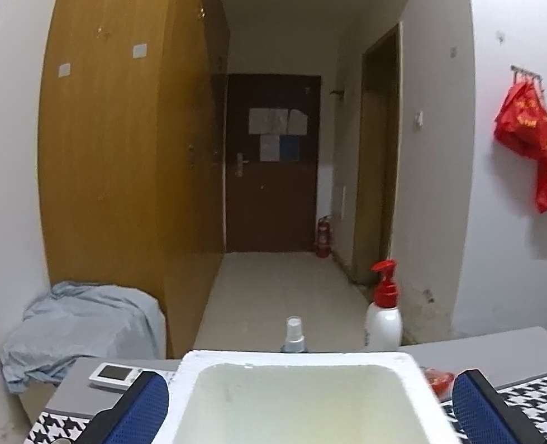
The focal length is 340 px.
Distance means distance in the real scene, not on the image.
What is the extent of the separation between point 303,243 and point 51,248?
3015 mm

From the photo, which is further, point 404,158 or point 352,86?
point 352,86

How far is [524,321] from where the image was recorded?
1373mm

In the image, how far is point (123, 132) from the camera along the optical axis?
1265 millimetres

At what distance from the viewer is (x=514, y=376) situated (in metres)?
0.41

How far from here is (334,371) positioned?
233 mm

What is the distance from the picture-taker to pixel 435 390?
0.38m

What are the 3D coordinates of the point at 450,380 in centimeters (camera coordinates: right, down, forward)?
(24.5, 21.6, 39.6)

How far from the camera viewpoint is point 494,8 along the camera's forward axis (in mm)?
1115

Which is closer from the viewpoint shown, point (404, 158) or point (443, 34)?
point (443, 34)

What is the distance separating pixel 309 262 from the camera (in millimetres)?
3609

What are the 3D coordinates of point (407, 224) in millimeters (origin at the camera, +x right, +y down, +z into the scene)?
(772, 3, 1899)

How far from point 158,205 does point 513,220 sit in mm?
1543

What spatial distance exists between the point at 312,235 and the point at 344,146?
3.839ft

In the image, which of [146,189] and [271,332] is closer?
[146,189]

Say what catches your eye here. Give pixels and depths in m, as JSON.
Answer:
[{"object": "white remote", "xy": [114, 376], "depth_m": 0.435}]

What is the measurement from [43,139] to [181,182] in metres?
0.77

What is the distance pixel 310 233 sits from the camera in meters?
4.00
